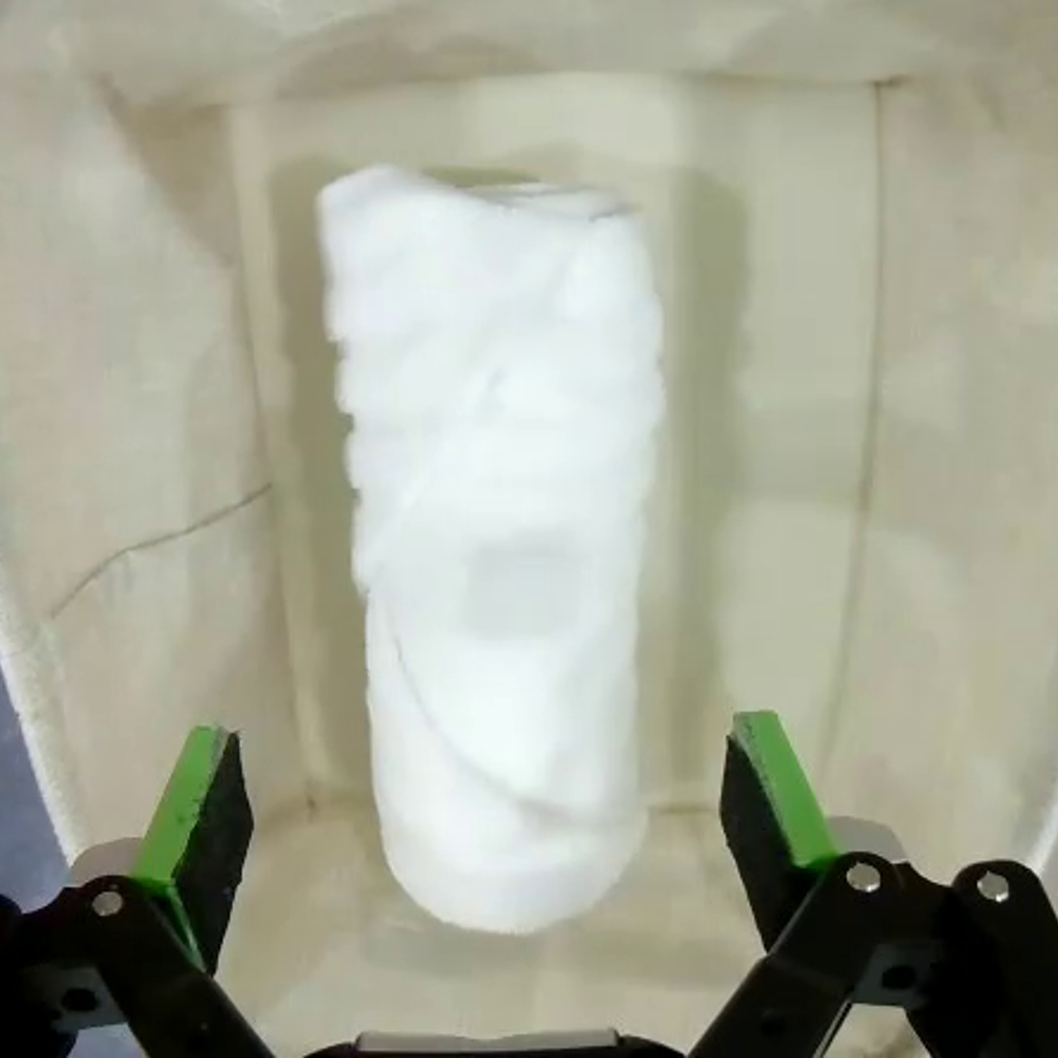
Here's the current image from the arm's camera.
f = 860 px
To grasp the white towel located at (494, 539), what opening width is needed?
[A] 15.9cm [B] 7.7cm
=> [B]
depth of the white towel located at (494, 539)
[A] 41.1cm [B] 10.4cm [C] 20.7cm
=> [C]
